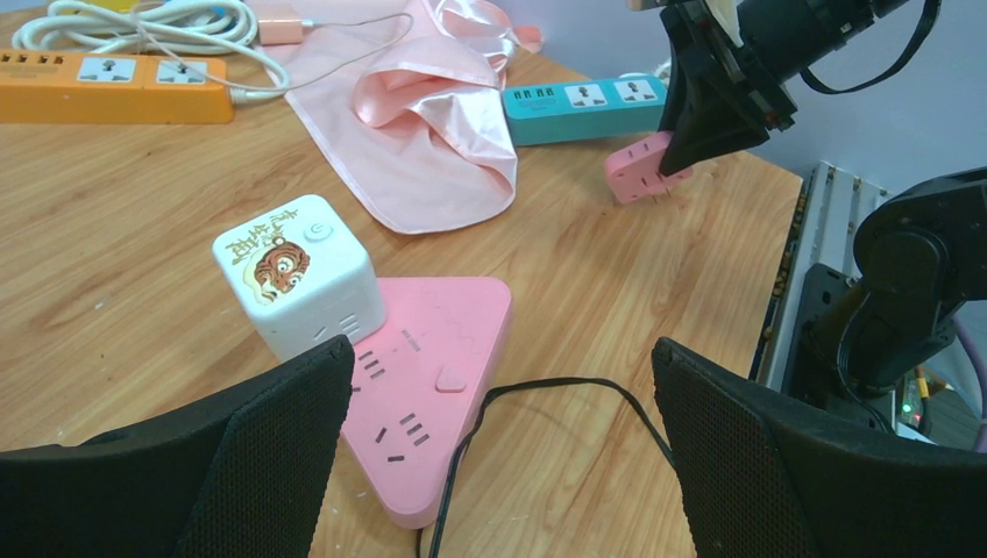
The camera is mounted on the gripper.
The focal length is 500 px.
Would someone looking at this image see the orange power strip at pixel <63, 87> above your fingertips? Yes.
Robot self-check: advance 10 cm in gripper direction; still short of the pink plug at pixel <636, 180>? Yes.
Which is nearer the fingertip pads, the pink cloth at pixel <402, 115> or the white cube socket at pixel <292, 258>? The white cube socket.
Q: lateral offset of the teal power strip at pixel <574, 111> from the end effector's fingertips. 6.0 cm right.
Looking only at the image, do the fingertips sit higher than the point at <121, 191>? No.
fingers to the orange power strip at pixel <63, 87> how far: Approx. 41.1 cm.
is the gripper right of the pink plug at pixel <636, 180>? No.
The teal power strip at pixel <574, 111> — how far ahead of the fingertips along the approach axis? Approx. 33.6 cm.
